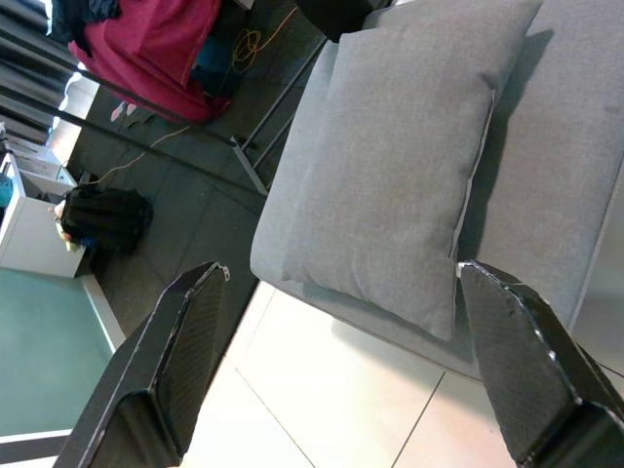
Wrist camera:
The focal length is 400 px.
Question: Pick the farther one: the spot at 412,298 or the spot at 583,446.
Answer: The spot at 412,298.

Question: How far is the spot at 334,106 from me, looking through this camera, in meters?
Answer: Around 0.608 m.

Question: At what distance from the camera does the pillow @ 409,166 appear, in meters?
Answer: Around 0.497 m.

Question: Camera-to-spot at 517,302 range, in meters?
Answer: Around 0.085 m.

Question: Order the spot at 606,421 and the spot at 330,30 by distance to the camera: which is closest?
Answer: The spot at 606,421.

